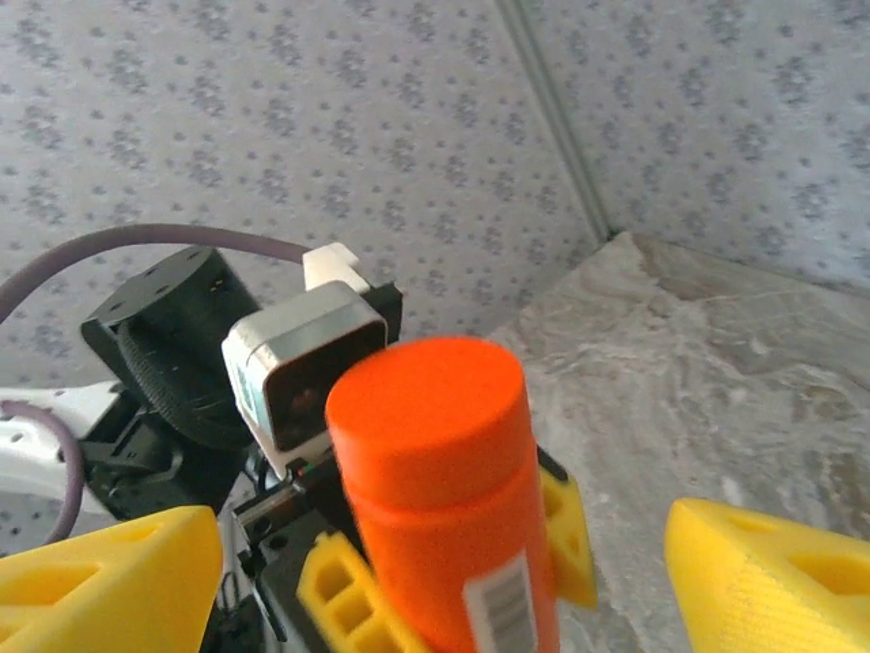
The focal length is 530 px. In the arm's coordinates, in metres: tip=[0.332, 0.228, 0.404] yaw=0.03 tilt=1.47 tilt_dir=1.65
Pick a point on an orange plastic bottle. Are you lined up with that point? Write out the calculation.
Orange plastic bottle: at (427, 418)
Going straight down, the gripper lands: below the picture
Offset right in the picture ~ -0.003 m
Offset up in the picture ~ 0.031 m
Picture right, in the arm's axes = (cos(yaw), sin(yaw)) = (cos(0.03), sin(0.03)) = (1.000, 0.030)
Picture up, in the arm's axes = (-sin(yaw), cos(yaw)) = (-0.030, 1.000)
Move = offset right * picture right + offset up * picture up = -0.003 * (1.000, 0.030) + 0.031 * (-0.030, 1.000) = (-0.004, 0.031) m
Goal = tip + move = (0.332, 0.228) + (-0.004, 0.031) = (0.328, 0.259) m
Distance to move = sqrt((-0.004)**2 + 0.031**2) = 0.031 m
Lined up (within 0.02 m)? 0.031 >= 0.02, so no
